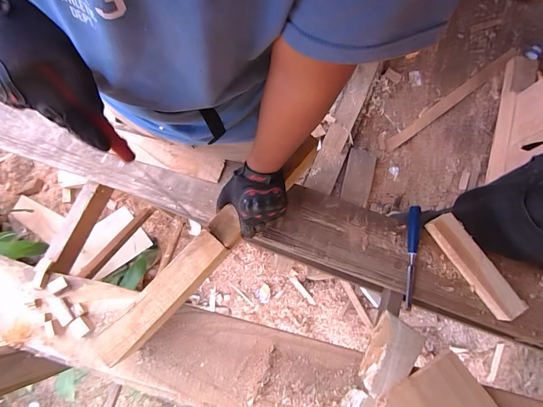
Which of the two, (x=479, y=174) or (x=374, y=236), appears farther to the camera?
(x=479, y=174)

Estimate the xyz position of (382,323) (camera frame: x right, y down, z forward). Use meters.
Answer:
(0.230, 0.250, 0.633)

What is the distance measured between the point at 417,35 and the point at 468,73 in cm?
158.8

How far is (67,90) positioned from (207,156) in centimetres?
40.6

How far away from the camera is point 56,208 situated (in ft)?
4.496

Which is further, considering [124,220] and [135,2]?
[124,220]

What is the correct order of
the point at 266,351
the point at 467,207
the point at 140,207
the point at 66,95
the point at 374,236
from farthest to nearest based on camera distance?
1. the point at 140,207
2. the point at 467,207
3. the point at 374,236
4. the point at 266,351
5. the point at 66,95

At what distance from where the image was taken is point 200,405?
2.046ft

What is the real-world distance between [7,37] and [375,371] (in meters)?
0.737

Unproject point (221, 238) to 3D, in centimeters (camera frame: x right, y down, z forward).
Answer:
(-9.5, 6.6, 56.4)

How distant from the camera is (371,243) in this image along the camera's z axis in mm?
687

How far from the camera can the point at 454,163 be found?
140.4cm

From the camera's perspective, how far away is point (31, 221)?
133.8cm

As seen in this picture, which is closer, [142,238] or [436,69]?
[142,238]

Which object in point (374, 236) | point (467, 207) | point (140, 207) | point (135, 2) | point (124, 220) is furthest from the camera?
point (124, 220)

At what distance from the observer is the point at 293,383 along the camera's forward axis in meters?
0.606

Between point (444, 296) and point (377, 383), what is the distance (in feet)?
0.763

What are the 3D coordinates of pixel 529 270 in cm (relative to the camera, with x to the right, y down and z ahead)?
(55.4, 14.6, 67.1)

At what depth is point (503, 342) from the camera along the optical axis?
1.189 meters

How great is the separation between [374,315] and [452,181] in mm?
691

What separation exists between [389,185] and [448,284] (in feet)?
2.595

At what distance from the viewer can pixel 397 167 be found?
140.6 centimetres

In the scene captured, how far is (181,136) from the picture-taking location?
0.531m
